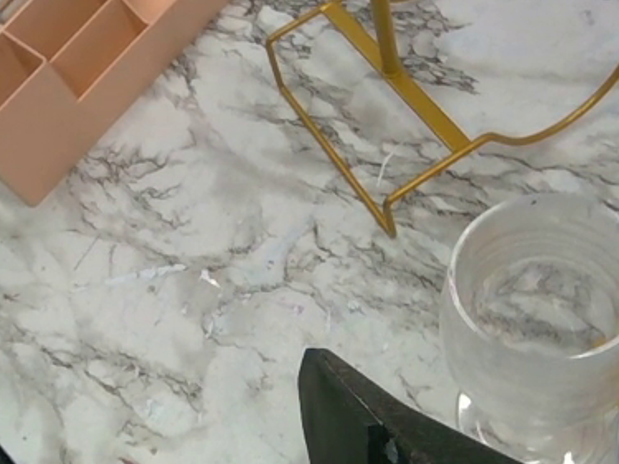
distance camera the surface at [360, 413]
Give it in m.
0.107 m
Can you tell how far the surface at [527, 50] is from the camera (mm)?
498 mm
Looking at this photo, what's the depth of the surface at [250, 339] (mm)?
444 mm
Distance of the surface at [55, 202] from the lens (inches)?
20.9 in
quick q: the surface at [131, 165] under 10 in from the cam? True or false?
False
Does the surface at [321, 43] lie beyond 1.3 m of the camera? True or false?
False
